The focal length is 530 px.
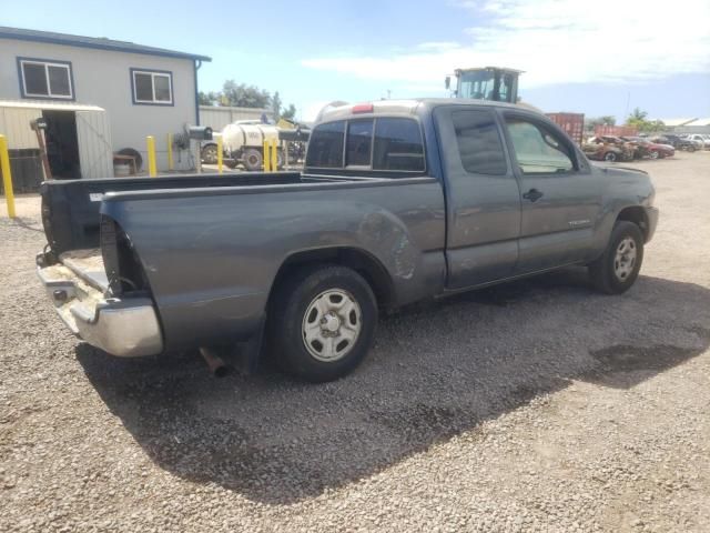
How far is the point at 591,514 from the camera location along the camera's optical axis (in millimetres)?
2398

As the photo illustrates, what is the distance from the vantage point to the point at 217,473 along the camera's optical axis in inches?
104

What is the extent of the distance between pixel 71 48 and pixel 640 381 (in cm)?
1857

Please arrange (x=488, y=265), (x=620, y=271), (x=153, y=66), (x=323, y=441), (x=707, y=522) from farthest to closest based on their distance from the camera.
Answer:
(x=153, y=66) > (x=620, y=271) > (x=488, y=265) > (x=323, y=441) > (x=707, y=522)

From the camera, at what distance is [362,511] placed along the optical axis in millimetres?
2395

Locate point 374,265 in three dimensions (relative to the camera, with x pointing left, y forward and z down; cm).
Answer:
(-13, 368, 0)

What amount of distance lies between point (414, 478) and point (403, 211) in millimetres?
1754

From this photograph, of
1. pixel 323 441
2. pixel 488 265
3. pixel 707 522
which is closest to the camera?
pixel 707 522

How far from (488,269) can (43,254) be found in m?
3.52

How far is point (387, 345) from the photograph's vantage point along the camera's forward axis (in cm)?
426

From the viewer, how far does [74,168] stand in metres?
15.4

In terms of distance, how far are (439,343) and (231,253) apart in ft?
6.77

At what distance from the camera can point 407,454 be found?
2814 mm

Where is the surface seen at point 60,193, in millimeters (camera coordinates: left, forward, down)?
(2247, 4055, -554)

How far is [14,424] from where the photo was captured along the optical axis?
3.01 m

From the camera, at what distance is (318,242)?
10.8ft

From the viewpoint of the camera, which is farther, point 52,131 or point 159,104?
point 159,104

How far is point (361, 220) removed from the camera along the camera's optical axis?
3439 millimetres

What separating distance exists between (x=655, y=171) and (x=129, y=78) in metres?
23.3

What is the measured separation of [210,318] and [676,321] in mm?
4265

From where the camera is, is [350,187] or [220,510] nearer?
[220,510]

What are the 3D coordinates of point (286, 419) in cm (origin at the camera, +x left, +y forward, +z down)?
(40, 315, 90)

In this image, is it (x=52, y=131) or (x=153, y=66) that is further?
(x=153, y=66)
